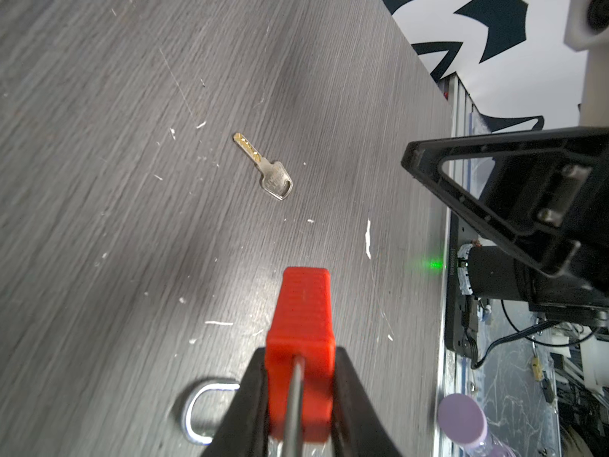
Estimate how far from the lens the point at (93, 269) is. (in millimetres) Reply in plain English.
Estimated at 114 millimeters.
Depth estimate for the red padlock @ (299, 347), please. (in millimetres) Reply in plain English.
About 75 millimeters from the camera.
Tell which is farther away: the point at (3, 240) or the point at (397, 355). Reply in plain English.
The point at (397, 355), by depth.
Camera-to-point at (521, 50) range, in millimetres? Reply in plain English.
It's about 386 millimeters away.
the depth at the point at (416, 339), in millimetres? Reply in plain English.
It's about 279 millimeters away.
I'm trying to figure out if the point at (53, 179) or the point at (421, 430) is closer to the camera. Which? Reply in plain English.
The point at (53, 179) is closer.
How far is the point at (93, 269) to the point at (3, 240), in millimetres? Reply in plain English.
Roughly 30 millimeters in a straight line.
